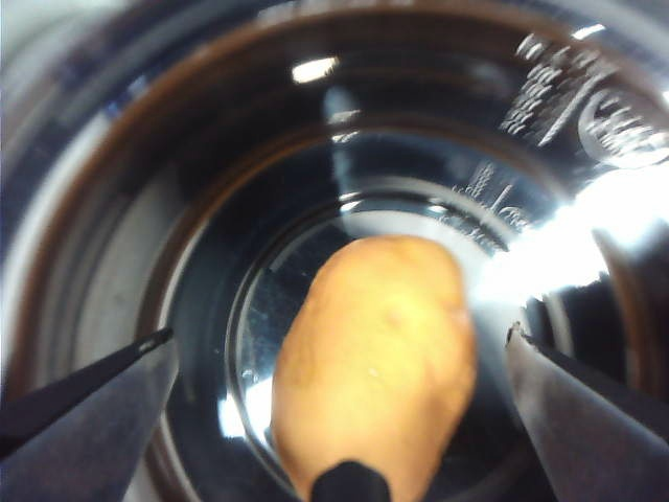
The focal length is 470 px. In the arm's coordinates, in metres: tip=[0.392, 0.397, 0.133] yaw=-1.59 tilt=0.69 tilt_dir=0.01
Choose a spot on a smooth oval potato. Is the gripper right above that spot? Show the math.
Smooth oval potato: at (375, 361)
Going straight down, the gripper lands at: (342, 341)
Offset right in the image ≈ 0.010 m
Offset up in the image ≈ -0.006 m
Image right, in the arm's axes = (cos(yaw), sin(yaw)) = (cos(-1.59), sin(-1.59)) = (-0.019, -1.000)
Image up, in the arm's axes = (-sin(yaw), cos(yaw)) = (1.000, -0.019)
Move = offset right * image right + offset up * image up = 0.010 * (-0.019, -1.000) + (-0.006) * (1.000, -0.019) = (-0.006, -0.010) m
Target = tip + move = (0.392, 0.397) + (-0.006, -0.010) = (0.386, 0.387) m
Length of the move = sqrt((-0.006)^2 + (-0.010)^2) = 0.012 m
Lined up (within 0.02 m)? 0.012 < 0.02, so yes
